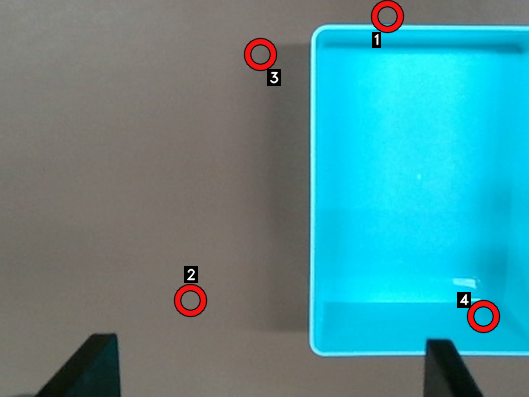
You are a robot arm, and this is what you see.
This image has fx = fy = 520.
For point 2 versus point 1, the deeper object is point 2.
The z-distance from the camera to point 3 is 55.9 centimeters.
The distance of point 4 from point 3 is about 38.2 centimeters.
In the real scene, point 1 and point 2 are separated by 39.4 centimeters, point to point.
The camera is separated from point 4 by 57.4 centimeters.
